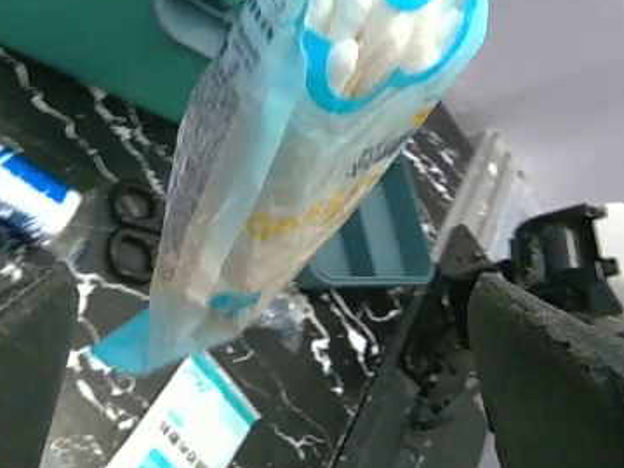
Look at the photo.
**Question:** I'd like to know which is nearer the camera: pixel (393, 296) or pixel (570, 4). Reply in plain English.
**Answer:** Should be pixel (393, 296).

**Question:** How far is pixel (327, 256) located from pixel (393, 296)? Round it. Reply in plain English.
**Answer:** Best guess: 0.08m.

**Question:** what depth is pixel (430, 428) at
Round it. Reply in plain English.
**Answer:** That's 0.53m.

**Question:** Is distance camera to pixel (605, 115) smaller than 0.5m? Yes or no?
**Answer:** No

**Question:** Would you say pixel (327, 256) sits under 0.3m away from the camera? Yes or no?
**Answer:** No

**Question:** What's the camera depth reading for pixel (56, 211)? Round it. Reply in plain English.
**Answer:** Close to 0.32m.

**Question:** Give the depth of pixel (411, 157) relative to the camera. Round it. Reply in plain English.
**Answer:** Looks like 0.66m.

